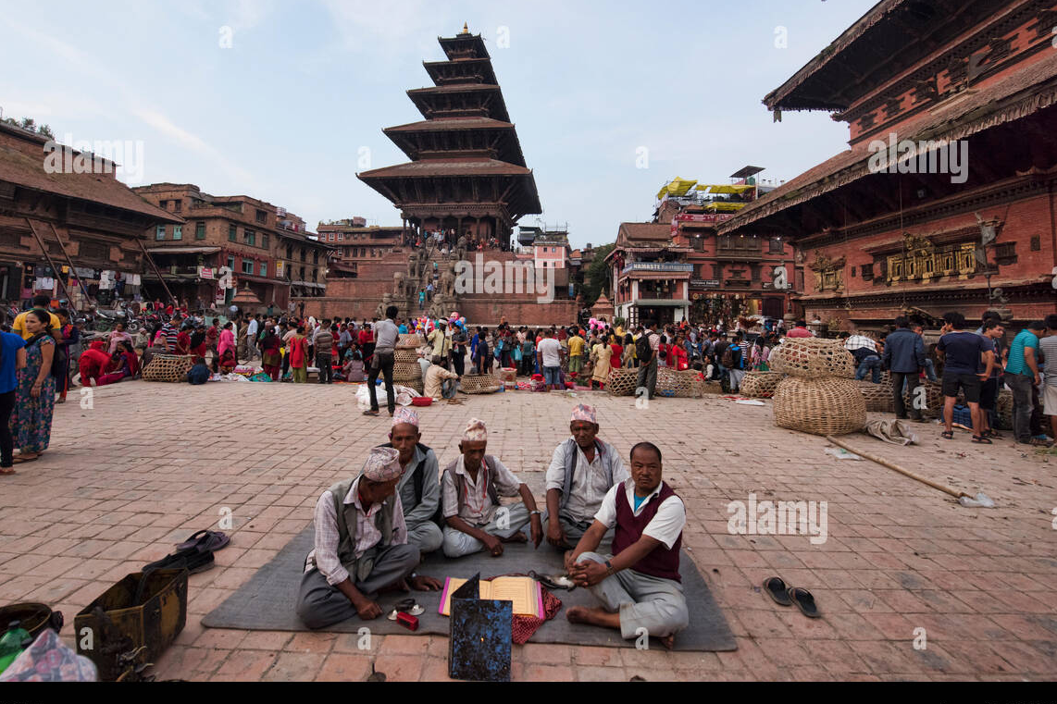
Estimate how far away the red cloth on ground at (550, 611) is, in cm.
252.9
